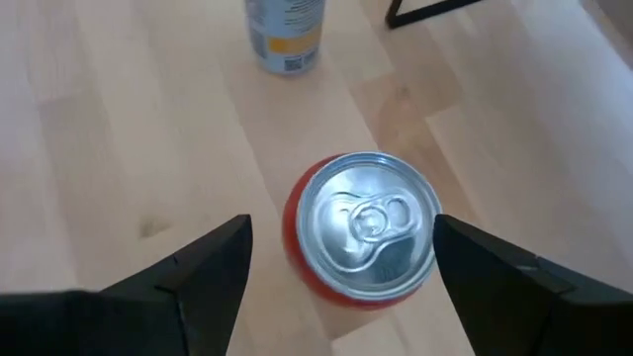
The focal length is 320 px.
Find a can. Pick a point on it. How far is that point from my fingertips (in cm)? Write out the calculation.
Where the fingertips would meet: at (345, 230), depth ≈ 10.9 cm
Can: at (363, 207), depth ≈ 12.0 cm
Forward = object depth - fingertip depth = 12.0 - 10.9 = 1.1 cm
Right of the fingertips ≈ 0.8 cm
Down from the fingertips ≈ -0.7 cm
Distance = sqrt(forward^2 + right^2 + down^2) = sqrt(1.1^2 + 0.8^2 + (-0.7)^2) = 1.5 cm
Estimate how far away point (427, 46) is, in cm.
28.7
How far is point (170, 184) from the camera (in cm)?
23.6
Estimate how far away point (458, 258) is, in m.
0.09
